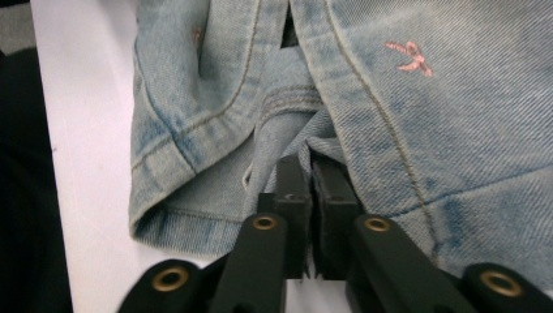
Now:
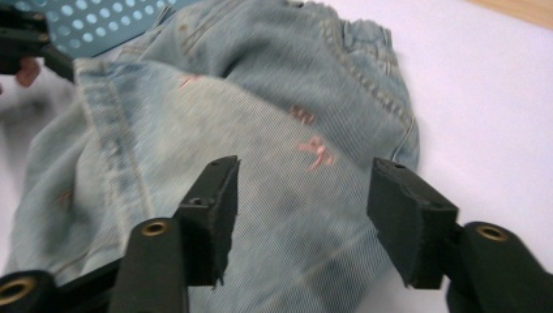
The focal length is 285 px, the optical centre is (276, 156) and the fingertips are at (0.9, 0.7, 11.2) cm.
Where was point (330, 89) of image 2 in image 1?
out of view
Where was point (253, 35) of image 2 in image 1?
out of view
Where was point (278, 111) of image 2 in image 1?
out of view
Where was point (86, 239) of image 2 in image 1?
[215, 98]
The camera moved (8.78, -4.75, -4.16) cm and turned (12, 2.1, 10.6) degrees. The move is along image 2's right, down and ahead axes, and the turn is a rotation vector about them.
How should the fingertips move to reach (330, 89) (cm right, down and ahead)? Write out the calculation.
In image 1: out of view, so can't triangulate
Depth by eye ~ 19.1 cm
Right of the camera = (x - centre x) * depth / focal length = (330 - 276) * 19.1 / 285 = 3.6 cm
Down from the camera = (y - centre y) * depth / focal length = (89 - 156) * 19.1 / 285 = -4.5 cm
From the fingertips = (right, down, depth) - fingertips = (3.6, -4.5, 19.1) - (0.9, 0.7, 11.2) = (2.7, -5.2, 7.9) cm
Would closing now pinch that exact spot? no
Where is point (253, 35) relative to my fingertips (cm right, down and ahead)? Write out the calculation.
In image 1: out of view, so can't triangulate
Depth by eye ~ 20.3 cm
Right of the camera = (x - centre x) * depth / focal length = (253 - 276) * 20.3 / 285 = -1.6 cm
Down from the camera = (y - centre y) * depth / focal length = (35 - 156) * 20.3 / 285 = -8.6 cm
From the fingertips = (right, down, depth) - fingertips = (-1.6, -8.6, 20.3) - (0.9, 0.7, 11.2) = (-2.5, -9.3, 9.1) cm
Would closing now pinch that exact spot? no
